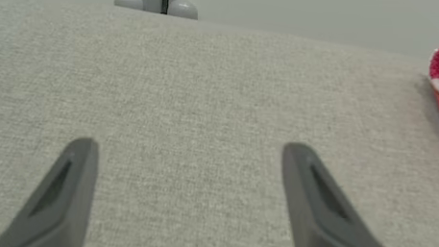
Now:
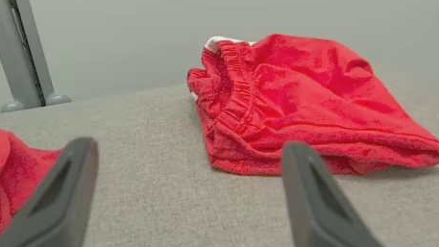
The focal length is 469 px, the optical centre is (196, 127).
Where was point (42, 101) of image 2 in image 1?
[165, 5]
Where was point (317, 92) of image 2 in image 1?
out of view
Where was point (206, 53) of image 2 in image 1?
out of view
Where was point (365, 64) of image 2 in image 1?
out of view
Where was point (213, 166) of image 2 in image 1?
out of view
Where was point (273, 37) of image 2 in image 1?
out of view
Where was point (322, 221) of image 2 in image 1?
on the gripper
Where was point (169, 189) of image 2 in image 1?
out of view
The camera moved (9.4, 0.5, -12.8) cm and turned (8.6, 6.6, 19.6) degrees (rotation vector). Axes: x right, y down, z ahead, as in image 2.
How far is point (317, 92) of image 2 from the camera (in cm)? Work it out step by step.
Same point in image 1: out of view, so can't triangulate
Depth by eye ~ 32.0 cm
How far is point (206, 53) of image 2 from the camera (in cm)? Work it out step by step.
Same point in image 1: out of view, so can't triangulate
Depth by eye ~ 39.7 cm
